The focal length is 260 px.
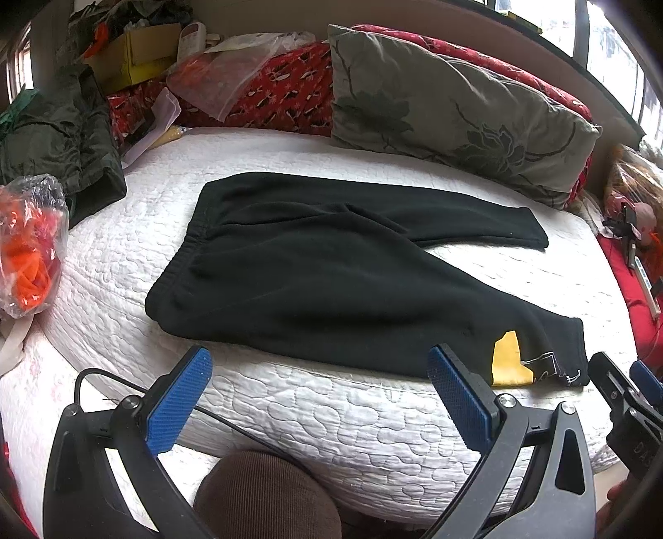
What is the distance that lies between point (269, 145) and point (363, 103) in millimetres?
207

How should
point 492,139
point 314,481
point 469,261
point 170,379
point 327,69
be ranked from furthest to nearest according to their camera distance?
point 327,69 → point 492,139 → point 469,261 → point 314,481 → point 170,379

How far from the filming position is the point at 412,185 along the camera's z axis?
380 mm

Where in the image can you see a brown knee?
[265, 493]

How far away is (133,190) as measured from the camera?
0.363 m

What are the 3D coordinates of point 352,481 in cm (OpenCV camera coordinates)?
(2.7, 17.9, 16.7)

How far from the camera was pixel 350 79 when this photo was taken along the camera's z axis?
15.14 inches

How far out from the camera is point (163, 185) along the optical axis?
0.367 metres

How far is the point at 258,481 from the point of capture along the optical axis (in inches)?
5.80

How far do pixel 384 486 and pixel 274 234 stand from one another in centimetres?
26.9

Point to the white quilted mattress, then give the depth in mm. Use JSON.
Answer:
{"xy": [331, 414], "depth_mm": 181}

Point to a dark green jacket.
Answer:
(57,137)

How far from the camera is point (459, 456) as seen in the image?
0.160 meters

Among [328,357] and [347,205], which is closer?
[328,357]

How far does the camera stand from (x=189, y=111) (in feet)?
1.725

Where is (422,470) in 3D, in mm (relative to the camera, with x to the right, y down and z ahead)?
(88, 169, 159)

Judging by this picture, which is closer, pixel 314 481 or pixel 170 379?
pixel 170 379

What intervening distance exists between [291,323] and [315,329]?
0.020 metres

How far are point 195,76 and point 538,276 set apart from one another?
87.4 cm

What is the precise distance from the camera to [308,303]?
8.29 inches
